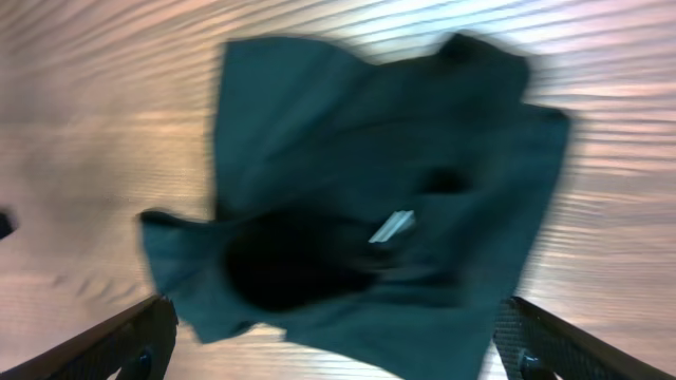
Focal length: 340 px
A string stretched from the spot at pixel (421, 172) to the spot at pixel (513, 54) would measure 89 mm.
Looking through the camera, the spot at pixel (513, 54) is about 205 mm away.
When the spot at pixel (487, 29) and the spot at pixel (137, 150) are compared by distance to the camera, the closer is the spot at pixel (487, 29).
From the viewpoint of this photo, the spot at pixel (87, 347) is 63 mm away.
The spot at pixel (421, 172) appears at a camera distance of 221 mm.
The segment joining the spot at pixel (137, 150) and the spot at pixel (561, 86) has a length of 319 mm.
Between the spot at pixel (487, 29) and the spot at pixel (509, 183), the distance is 94 mm.
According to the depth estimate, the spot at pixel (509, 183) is 211 mm from the camera.
